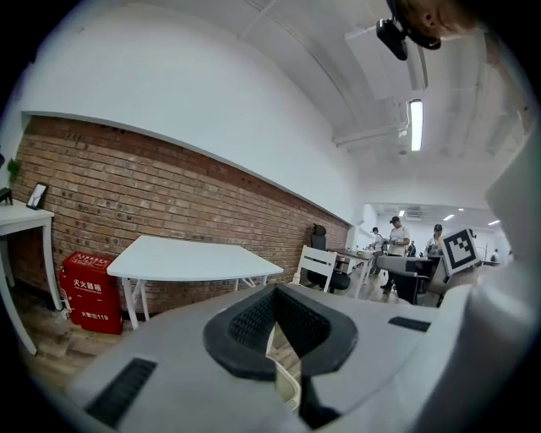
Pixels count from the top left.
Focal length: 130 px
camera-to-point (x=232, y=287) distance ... 4 ft
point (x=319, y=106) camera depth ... 5 ft
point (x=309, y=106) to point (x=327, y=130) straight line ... 2 ft
